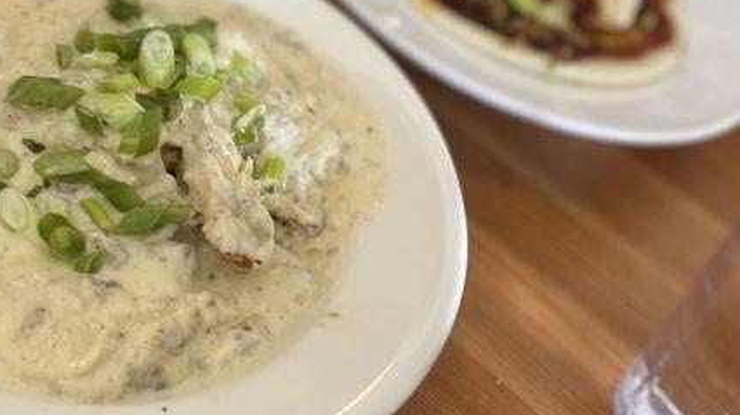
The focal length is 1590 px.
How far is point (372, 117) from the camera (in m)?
0.656
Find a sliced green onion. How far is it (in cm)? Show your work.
Pixel: (150, 219)
Endpoints: (113, 228), (190, 209)
Size in pixels = √((190 - 113)² + (228 - 209)²) = 79 px
Actual size ≈ 2.8 cm
Depth = focal length · actual size / size in pixels = 1590 · 2.8 / 79 = 56.4 cm
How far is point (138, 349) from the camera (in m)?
0.534
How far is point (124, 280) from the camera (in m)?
0.556
